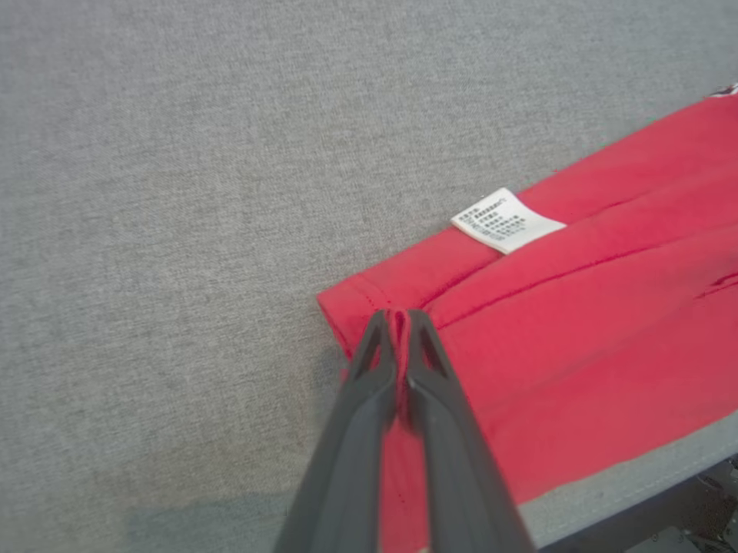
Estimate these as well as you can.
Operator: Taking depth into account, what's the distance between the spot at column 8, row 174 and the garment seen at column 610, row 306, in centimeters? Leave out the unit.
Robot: 22.6
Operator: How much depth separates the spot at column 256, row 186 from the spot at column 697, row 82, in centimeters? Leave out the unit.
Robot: 3.1
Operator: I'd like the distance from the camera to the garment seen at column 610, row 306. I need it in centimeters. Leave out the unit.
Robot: 13.3
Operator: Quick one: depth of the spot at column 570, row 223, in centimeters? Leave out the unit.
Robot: 14.2
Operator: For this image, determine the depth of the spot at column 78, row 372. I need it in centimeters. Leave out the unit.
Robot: 13.6
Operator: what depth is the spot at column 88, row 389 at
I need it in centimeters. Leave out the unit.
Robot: 13.6
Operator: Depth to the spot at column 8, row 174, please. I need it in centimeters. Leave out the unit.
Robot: 14.4
